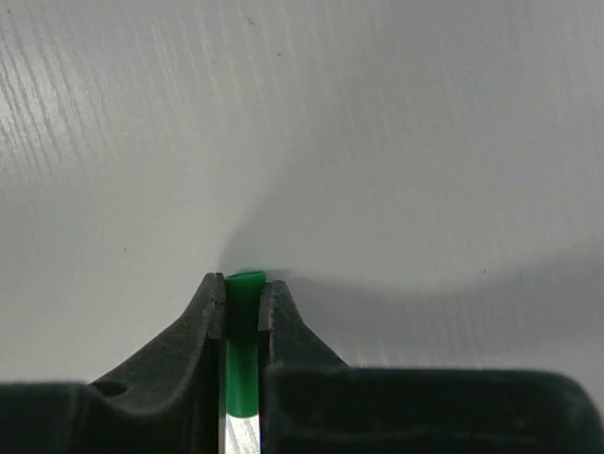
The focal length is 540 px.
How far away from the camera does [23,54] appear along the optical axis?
0.147 metres

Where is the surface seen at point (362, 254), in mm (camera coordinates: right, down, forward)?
(16, 7, 147)

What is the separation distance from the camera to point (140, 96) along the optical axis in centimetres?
14.5

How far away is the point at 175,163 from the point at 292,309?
5.7 centimetres

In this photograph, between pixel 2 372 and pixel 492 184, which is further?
pixel 2 372

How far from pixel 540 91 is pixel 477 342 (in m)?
0.067

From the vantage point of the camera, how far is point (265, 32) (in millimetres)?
139

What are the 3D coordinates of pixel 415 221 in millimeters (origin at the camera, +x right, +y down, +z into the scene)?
(30, -1, 144)

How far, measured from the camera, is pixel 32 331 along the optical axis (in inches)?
6.34

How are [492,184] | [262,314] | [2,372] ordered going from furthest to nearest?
1. [2,372]
2. [492,184]
3. [262,314]

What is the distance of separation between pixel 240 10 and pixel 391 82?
0.043 m

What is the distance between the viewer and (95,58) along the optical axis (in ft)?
0.475

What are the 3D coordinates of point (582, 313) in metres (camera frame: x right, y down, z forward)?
(0.073, 0.022, 0.144)

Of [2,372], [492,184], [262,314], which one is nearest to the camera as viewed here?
[262,314]

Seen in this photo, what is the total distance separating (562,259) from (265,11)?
0.328ft

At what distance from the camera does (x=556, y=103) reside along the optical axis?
0.445 ft

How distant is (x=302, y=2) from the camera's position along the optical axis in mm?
137

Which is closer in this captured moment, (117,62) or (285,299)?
(285,299)

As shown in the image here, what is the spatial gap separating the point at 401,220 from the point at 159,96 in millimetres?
73

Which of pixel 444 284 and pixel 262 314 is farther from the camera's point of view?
pixel 444 284

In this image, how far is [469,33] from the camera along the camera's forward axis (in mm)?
135

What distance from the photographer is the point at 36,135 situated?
5.92 inches

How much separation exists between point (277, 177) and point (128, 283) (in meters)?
0.054
